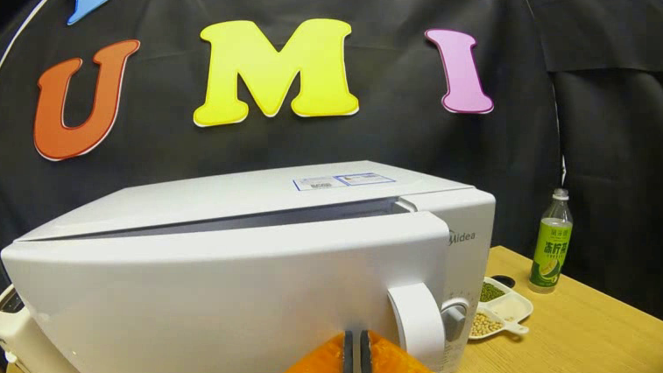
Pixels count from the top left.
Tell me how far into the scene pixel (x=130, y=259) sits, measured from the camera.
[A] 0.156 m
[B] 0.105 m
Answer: B
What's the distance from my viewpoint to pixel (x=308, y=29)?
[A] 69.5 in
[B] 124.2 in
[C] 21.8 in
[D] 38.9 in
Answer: C
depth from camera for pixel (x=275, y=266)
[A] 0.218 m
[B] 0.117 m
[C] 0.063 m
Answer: B
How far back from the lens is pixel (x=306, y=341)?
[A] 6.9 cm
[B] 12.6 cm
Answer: B
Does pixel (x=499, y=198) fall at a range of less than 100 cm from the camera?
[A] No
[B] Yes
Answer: B
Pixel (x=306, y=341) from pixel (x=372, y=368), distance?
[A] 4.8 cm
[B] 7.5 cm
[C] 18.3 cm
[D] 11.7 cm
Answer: A
